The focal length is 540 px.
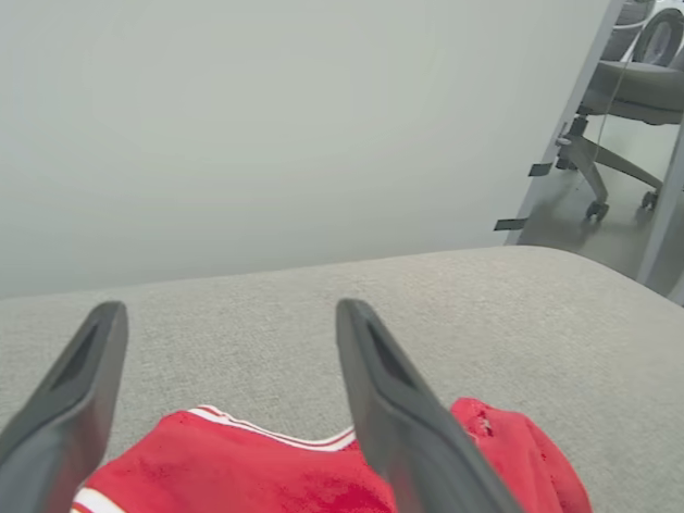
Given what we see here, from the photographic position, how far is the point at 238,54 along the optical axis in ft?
1.872

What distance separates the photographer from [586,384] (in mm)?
441

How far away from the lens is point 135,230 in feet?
2.006

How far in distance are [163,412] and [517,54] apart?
673 millimetres

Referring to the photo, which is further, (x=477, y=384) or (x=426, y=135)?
(x=426, y=135)

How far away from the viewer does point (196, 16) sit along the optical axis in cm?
52.8

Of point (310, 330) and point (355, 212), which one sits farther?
point (355, 212)

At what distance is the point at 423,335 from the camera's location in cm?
44.4

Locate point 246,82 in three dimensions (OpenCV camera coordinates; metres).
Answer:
(-0.106, -0.195, 0.591)

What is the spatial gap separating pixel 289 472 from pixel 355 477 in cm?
2.5

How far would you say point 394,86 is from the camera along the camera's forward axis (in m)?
0.694

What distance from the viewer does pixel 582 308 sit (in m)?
0.574

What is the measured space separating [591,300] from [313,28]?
40.2 cm

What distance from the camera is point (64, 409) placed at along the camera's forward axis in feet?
0.228

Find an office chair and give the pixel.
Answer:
[635,95]

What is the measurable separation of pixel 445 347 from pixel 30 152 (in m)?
0.445

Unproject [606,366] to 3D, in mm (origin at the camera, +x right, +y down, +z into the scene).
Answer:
(206, 89, 476)

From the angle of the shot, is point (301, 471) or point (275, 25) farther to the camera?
point (275, 25)
